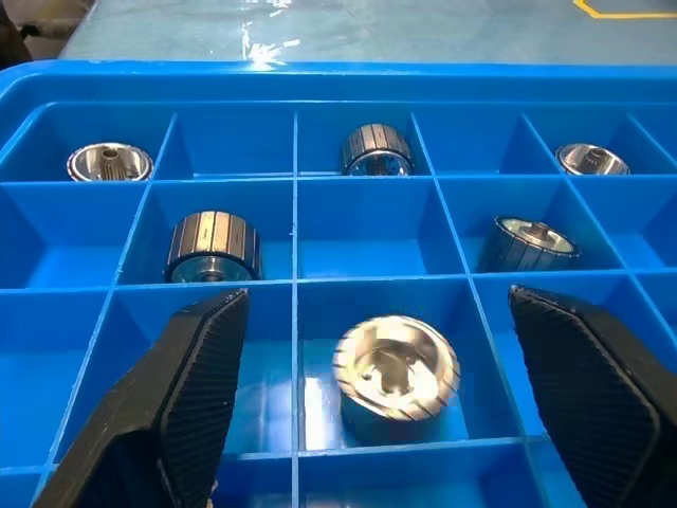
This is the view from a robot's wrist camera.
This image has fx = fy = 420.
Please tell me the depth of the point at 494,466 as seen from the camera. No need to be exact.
The point at 494,466 sits about 11 centimeters away.
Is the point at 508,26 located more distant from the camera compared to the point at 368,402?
Yes.
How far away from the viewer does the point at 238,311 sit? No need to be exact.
That's 9 centimeters.
